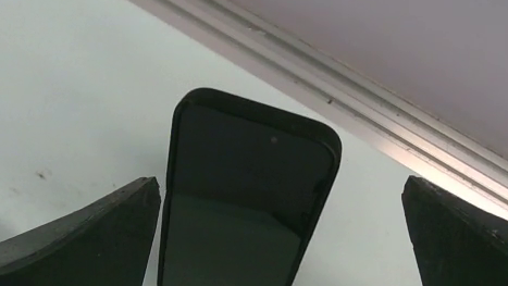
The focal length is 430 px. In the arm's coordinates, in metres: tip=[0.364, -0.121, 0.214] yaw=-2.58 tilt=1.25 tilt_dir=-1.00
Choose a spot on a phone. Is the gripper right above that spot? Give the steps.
Phone: at (252, 165)
Going straight down, the gripper lands at: (283, 218)
Gap right in the picture ≈ -0.013 m
Gap up in the picture ≈ 0.019 m
Picture right, in the arm's axes = (cos(yaw), sin(yaw)) = (cos(-2.58), sin(-2.58)) = (-0.846, -0.533)
Picture up, in the arm's axes = (-sin(yaw), cos(yaw)) = (0.533, -0.846)
Move = gap right × picture right + gap up × picture up = -0.013 × (-0.846, -0.533) + 0.019 × (0.533, -0.846) = (0.021, -0.009) m
Goal = tip + move = (0.364, -0.121) + (0.021, -0.009) = (0.385, -0.130) m
Length of the move = √(0.021² + (-0.009)²) = 0.023 m
Lined up (within 0.02 m)? 0.023 ≥ 0.02, so no
